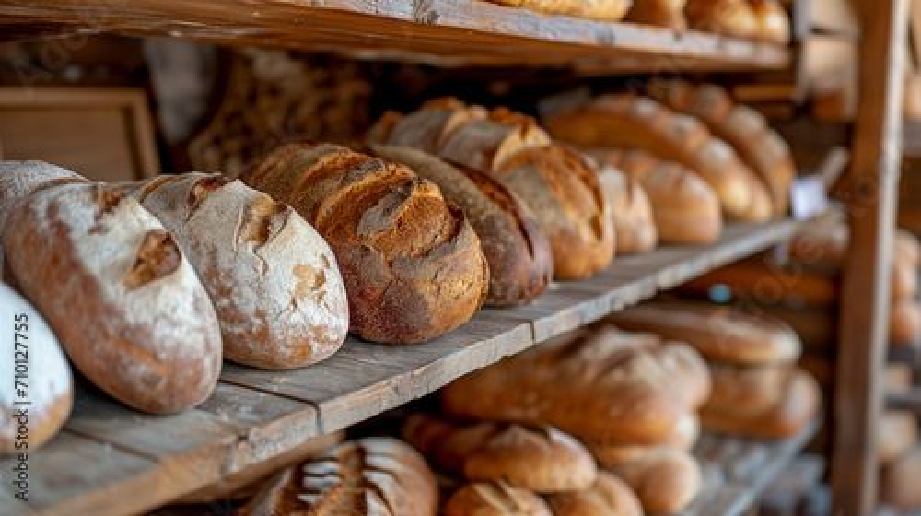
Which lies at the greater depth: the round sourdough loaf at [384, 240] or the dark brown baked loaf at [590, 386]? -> The dark brown baked loaf.
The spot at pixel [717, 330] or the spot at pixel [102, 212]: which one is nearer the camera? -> The spot at pixel [102, 212].
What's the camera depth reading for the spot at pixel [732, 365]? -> 5.6 feet.
